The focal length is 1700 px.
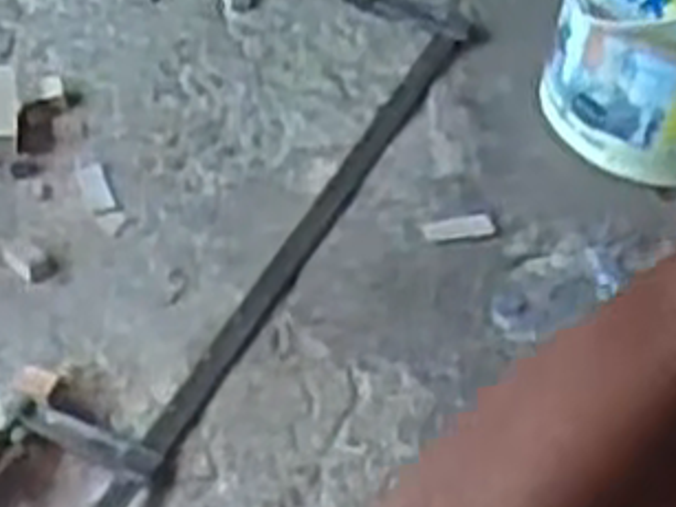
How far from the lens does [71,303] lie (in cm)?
172.0

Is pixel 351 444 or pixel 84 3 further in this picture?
pixel 84 3

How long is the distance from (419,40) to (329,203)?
329 mm

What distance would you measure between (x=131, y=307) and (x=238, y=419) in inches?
7.33

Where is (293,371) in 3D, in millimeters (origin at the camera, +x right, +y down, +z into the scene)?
(-44, 117, 1685)

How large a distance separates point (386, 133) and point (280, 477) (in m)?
0.53

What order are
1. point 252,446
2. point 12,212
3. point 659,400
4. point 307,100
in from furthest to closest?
point 307,100
point 12,212
point 252,446
point 659,400

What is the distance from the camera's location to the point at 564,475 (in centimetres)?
41.7

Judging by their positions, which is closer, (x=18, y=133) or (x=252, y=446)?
(x=252, y=446)

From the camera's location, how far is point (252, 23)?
2095mm

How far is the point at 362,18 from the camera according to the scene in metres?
2.13

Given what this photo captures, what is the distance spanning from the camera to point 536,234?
1900 mm

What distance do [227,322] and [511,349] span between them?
291 millimetres

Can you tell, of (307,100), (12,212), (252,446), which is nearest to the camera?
(252,446)

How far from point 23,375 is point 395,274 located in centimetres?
41.6

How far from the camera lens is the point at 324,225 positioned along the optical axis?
73.14 inches

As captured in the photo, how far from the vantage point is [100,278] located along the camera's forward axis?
1.75m

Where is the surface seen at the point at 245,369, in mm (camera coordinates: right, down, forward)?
(-92, 115, 1677)

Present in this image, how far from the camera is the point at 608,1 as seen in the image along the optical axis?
1832 millimetres

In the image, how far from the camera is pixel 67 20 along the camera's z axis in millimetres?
2032

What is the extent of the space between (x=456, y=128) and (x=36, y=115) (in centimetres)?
49.4

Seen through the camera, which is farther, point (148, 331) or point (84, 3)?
point (84, 3)

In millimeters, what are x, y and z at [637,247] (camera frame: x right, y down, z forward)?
(334, -6, 1909)
